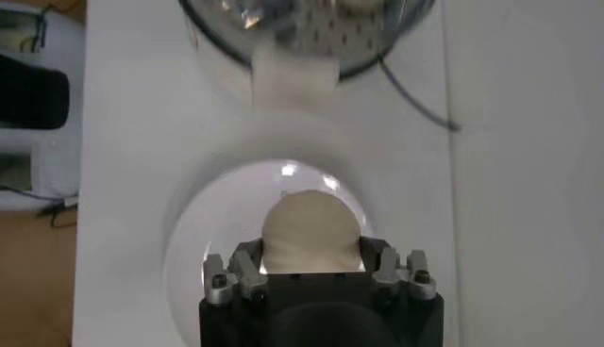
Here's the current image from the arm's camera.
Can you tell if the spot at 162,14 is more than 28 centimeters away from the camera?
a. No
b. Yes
b. Yes
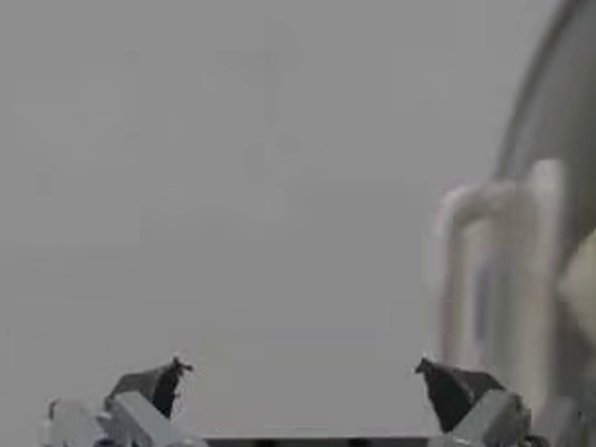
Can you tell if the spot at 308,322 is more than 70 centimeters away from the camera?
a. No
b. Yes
a. No
